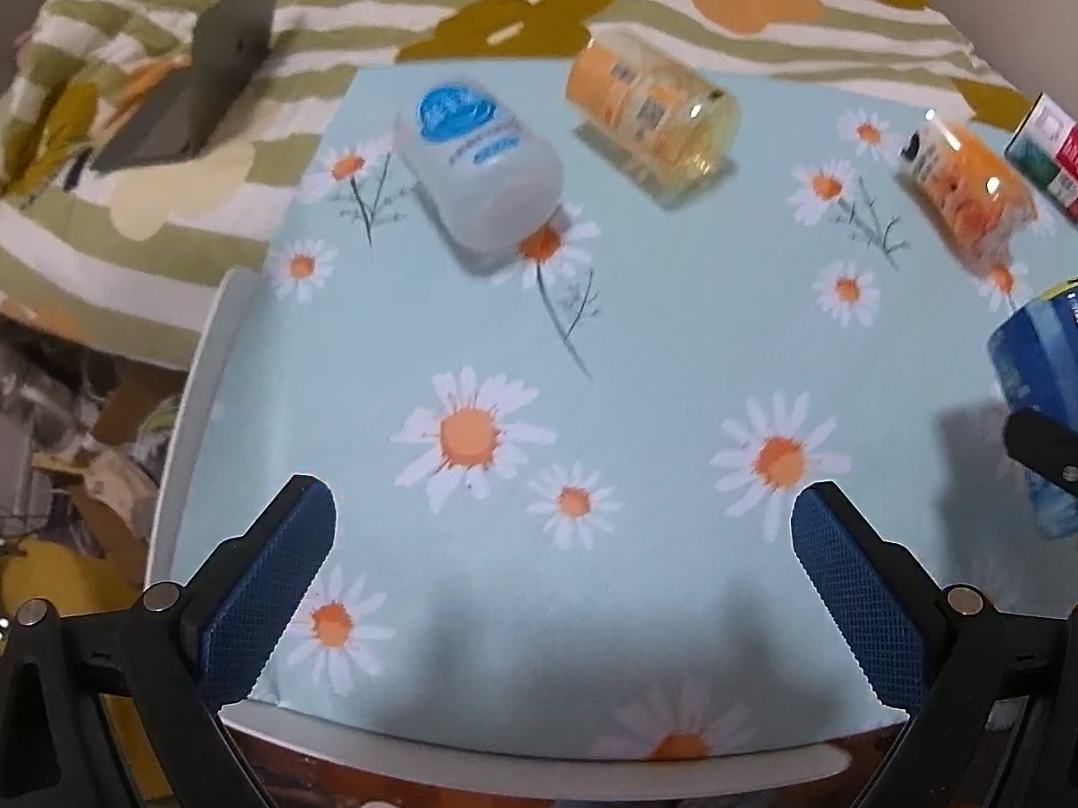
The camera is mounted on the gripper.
1. If the arm must stay on the far side of the small white bottle at (493, 183) from the orange-filled bottle at (656, 107), which side of the small white bottle at (493, 183) should it be on, left or right?
left
2. Would a robot that believes the orange-filled bottle at (656, 107) is further right than the small white bottle at (493, 183) in this view be mistaken?
no
